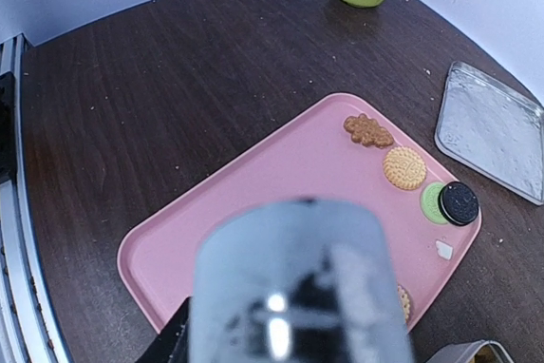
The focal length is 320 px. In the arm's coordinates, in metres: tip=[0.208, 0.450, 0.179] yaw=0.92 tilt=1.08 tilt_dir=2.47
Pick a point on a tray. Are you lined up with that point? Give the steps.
Tray: pixel (309, 159)
Going straight down, the gripper lands at: (256, 336)
Offset right in the image ≈ 0.053 m
Offset up in the image ≈ 0.166 m
Image right, in the arm's axes = (cos(yaw), sin(yaw)) = (cos(0.92), sin(0.92)) = (0.606, 0.796)
Image up, in the arm's axes = (-sin(yaw), cos(yaw)) = (-0.796, 0.606)
Move = offset right × image right + offset up × image up = 0.053 × (0.606, 0.796) + 0.166 × (-0.796, 0.606) = (-0.100, 0.143) m
New position = tip + move = (0.208, 0.450) + (-0.100, 0.143) = (0.108, 0.593) m
Length of the move = √((-0.100)² + 0.143²) = 0.174 m
Lined up (within 0.02 m)? 0.174 ≥ 0.02, so no
